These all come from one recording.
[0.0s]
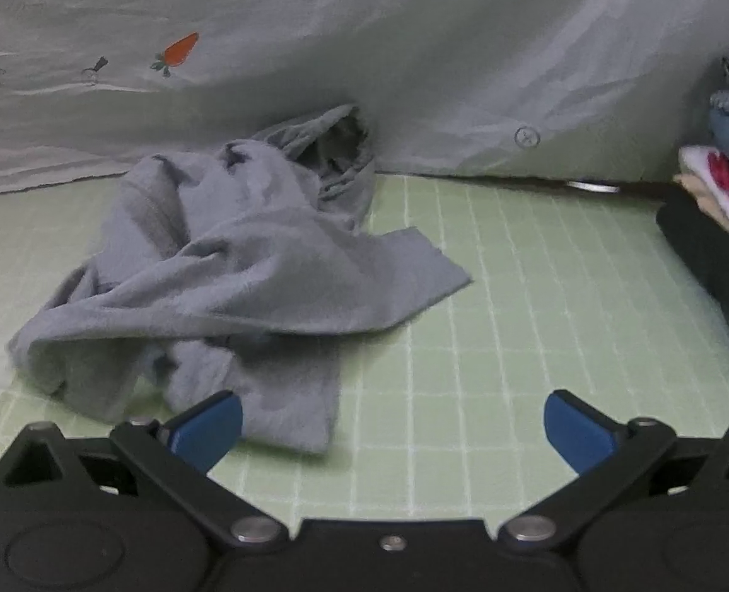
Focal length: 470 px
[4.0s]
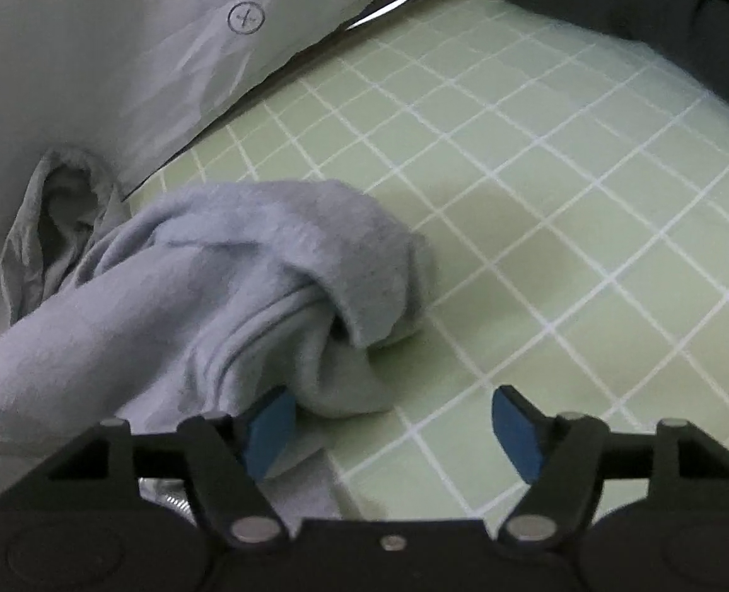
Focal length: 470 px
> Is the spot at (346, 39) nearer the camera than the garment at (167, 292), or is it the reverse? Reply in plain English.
The garment at (167, 292) is closer to the camera.
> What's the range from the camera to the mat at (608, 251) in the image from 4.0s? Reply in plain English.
It's roughly 0.203 metres from the lens.
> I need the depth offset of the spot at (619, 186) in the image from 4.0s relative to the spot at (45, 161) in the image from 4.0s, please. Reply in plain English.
Looks like -0.120 metres.
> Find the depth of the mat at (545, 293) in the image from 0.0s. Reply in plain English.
The mat at (545, 293) in the image from 0.0s sits about 0.436 metres away.
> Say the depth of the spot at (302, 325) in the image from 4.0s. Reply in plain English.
Estimated at 0.162 metres.
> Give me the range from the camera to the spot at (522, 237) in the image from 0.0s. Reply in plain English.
The camera is 0.500 metres from the spot at (522, 237) in the image from 0.0s.
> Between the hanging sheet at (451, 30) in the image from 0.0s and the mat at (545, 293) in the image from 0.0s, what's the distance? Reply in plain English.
Around 0.302 metres.
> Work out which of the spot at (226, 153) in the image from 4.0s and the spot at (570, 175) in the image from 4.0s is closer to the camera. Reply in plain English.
the spot at (570, 175) in the image from 4.0s
